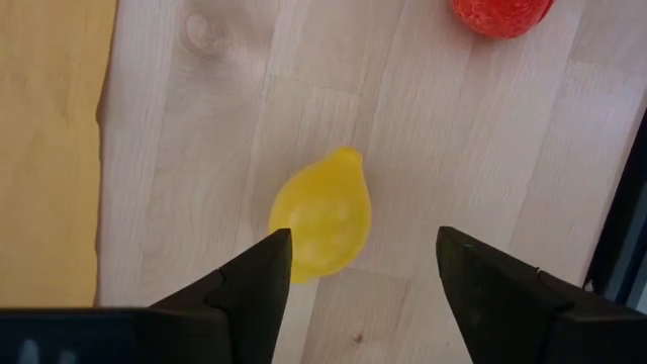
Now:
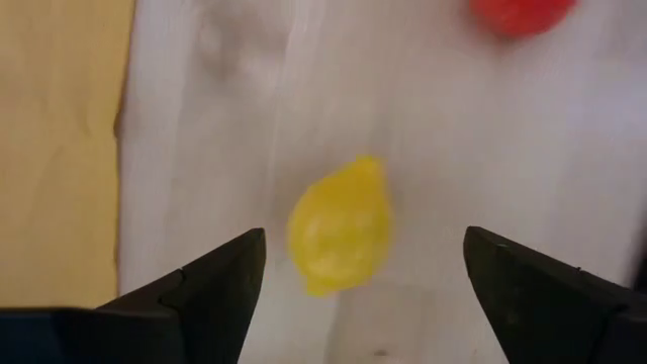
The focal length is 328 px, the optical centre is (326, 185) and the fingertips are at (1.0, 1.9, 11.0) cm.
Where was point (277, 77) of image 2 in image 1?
[262, 68]
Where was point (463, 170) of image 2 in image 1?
[439, 166]
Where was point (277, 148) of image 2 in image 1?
[261, 139]
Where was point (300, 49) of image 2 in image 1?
[286, 40]
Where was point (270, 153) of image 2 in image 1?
[254, 144]
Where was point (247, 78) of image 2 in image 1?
[232, 68]
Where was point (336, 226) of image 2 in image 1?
[317, 214]
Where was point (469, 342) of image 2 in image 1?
[442, 333]
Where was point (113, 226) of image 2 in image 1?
[95, 213]
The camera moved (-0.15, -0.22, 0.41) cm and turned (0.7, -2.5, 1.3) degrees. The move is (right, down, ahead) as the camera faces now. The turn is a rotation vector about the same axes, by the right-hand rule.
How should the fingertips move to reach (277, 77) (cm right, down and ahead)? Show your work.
Match in image 1: (262, 68)
Lens distortion: small
With the camera's turn undone = (262, 68) rotated by (-0.7, 2.5, -1.3) degrees = (274, 75)
Shift in x = 274 - 277 = -3 px, too small to triangulate
Depth ≈ 13.3 cm
Right of the camera = (x - centre x) × depth / focal length = (277 - 326) × 13.3 / 328 = -2.0 cm
Down from the camera = (y - centre y) × depth / focal length = (77 - 185) × 13.3 / 328 = -4.4 cm
Offset = (right, down, depth) - fingertips = (-2.0, -4.4, 13.3) - (1.0, 1.9, 11.0) = (-3.0, -6.3, 2.3) cm
Would the fingertips close on that exact spot? no
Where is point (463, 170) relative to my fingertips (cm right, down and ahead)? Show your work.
Match in image 1: (439, 166)
Lens distortion: small
With the camera's turn undone = (439, 166) rotated by (-0.7, 2.5, -1.3) degrees = (455, 167)
Shift in x = 455 - 463 = -8 px, too small to triangulate
Depth ≈ 13.6 cm
Right of the camera = (x - centre x) × depth / focal length = (463 - 326) × 13.6 / 328 = 5.7 cm
Down from the camera = (y - centre y) × depth / focal length = (170 - 185) × 13.6 / 328 = -0.6 cm
Offset = (right, down, depth) - fingertips = (5.7, -0.6, 13.6) - (1.0, 1.9, 11.0) = (4.7, -2.5, 2.6) cm
Would the fingertips close on that exact spot? no
